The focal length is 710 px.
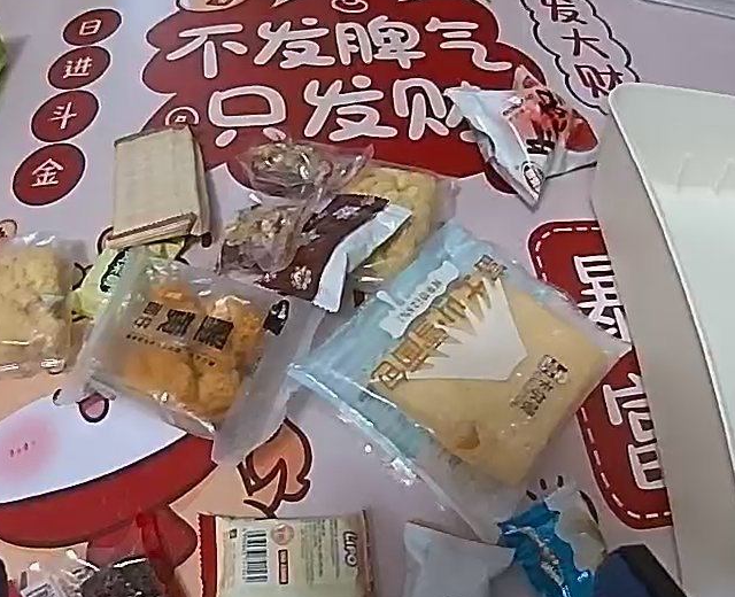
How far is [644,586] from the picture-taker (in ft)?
0.307

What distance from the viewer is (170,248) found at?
419mm

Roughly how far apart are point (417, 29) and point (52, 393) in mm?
428

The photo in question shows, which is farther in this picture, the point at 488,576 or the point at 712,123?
the point at 712,123

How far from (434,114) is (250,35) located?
0.600ft

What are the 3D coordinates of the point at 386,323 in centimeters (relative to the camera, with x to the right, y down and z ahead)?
(1.0, 1.2, 36.0)

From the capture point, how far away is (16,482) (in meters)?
0.334

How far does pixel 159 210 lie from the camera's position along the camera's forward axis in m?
0.412

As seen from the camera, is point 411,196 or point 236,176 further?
point 236,176

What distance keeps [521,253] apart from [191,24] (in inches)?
14.26

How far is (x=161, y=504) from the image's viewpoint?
335 mm

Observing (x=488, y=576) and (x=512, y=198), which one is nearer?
(x=488, y=576)

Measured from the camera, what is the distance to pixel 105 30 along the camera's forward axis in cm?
58.5

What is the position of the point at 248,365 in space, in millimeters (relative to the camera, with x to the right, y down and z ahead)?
(-58, 33, 341)

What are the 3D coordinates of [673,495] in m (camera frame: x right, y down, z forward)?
(0.164, 0.100, 0.339)

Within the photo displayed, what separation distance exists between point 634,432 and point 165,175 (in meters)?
0.324

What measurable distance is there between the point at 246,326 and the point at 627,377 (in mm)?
220

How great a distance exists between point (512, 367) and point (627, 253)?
11.3cm

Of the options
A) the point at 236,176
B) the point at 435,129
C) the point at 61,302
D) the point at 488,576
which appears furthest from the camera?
the point at 435,129

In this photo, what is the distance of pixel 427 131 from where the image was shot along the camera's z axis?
1.666ft

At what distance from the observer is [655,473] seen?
1.177 ft

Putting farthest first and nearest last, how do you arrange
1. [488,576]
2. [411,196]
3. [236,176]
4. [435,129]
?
1. [435,129]
2. [236,176]
3. [411,196]
4. [488,576]

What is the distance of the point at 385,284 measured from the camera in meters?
0.376
